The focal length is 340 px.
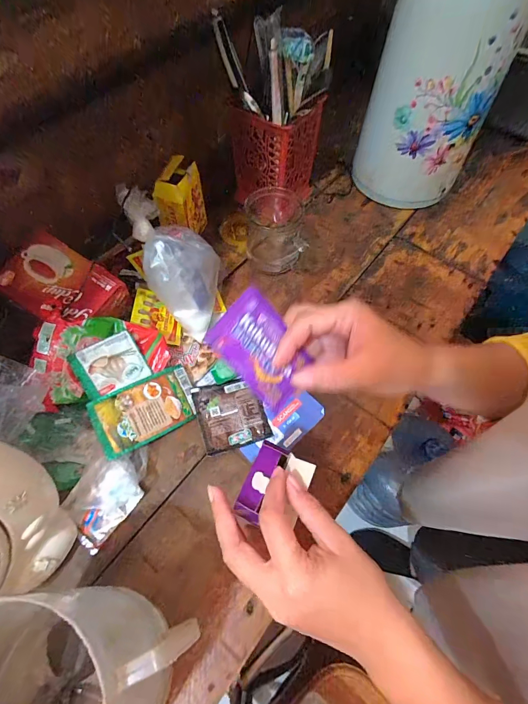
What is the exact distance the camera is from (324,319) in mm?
246

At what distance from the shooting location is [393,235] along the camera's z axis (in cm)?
51.4

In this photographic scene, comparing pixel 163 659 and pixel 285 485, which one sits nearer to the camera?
pixel 163 659

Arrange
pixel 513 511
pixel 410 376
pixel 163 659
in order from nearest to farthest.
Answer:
pixel 163 659 < pixel 410 376 < pixel 513 511

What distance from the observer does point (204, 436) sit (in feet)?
1.201

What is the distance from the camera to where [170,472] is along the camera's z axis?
0.359 metres

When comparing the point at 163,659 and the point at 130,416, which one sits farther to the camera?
the point at 130,416

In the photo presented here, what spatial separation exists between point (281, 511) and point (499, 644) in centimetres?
23.1

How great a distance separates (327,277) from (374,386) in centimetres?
26.9

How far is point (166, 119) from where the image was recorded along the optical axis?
47.8cm

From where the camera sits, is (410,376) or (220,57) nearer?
(410,376)

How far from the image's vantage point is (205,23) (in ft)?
1.231

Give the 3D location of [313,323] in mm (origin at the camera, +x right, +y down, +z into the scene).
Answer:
(35, -20, 245)

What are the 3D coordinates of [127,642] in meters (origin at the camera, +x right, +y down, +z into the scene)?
(-0.082, 0.175, 0.206)

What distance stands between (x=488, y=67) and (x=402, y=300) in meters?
0.263

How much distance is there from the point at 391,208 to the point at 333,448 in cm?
38.9

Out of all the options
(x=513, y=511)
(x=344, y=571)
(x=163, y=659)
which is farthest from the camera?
(x=513, y=511)

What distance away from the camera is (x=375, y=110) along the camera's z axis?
1.691 ft

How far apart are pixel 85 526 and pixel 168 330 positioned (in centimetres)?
21.9

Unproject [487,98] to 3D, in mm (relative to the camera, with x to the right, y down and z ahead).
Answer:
(269, -305, 412)

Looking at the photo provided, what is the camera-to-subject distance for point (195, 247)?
0.388 m

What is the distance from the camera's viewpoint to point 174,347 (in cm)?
40.6

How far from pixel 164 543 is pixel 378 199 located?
1.765 ft
